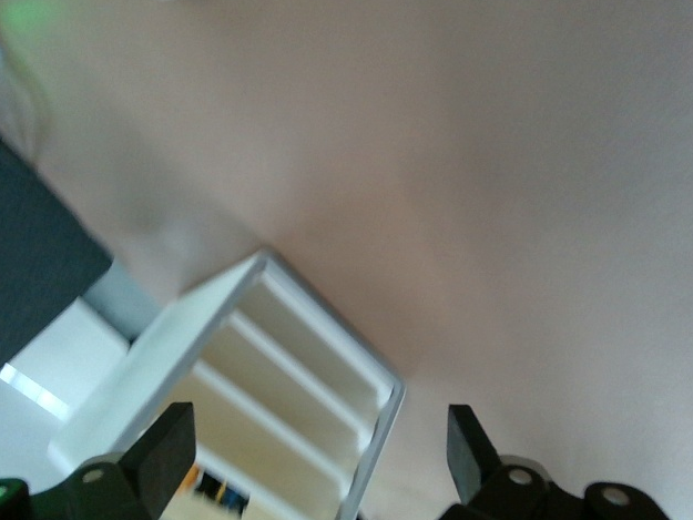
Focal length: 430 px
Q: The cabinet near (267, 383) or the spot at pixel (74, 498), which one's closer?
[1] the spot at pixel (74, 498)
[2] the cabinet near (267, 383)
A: [1]
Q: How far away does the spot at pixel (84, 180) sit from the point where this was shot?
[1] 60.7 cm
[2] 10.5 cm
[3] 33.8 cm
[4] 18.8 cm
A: [1]
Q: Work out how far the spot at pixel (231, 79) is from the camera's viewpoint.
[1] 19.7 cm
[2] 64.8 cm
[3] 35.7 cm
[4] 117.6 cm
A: [3]
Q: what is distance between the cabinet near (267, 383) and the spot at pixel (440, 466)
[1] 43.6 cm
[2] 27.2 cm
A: [1]
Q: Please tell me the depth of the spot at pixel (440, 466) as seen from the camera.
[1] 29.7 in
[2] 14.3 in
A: [1]
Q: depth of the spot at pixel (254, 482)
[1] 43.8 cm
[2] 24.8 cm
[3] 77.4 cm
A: [1]
